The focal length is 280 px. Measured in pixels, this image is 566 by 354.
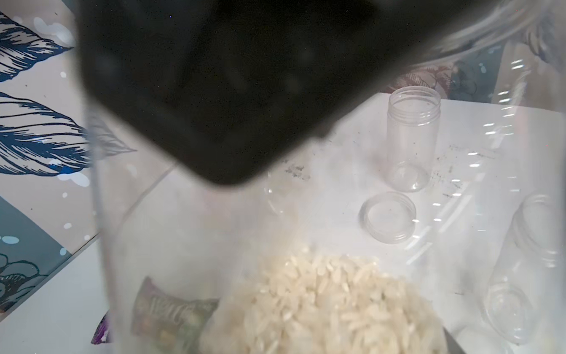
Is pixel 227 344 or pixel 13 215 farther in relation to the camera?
pixel 13 215

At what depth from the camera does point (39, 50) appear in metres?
0.414

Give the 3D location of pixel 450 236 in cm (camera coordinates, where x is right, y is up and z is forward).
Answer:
(20.0, -6.6, 31.2)

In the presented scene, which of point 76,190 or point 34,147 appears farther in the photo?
point 76,190

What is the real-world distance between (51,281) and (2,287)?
62 millimetres

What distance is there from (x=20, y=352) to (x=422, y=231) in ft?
1.524

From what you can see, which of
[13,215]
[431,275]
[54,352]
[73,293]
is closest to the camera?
[431,275]

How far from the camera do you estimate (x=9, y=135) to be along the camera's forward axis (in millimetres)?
406

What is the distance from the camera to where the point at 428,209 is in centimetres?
34.8

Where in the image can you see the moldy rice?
(323, 348)

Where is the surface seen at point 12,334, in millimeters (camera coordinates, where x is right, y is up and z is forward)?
(-303, -168, 369)

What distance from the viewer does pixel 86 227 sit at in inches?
19.19

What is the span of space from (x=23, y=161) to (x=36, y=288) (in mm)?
163

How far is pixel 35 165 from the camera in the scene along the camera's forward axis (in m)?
0.431

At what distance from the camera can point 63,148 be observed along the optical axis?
17.76 inches

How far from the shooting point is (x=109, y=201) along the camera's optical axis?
0.456 metres

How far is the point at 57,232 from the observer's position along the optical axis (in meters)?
0.461

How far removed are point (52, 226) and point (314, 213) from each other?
37.3 centimetres
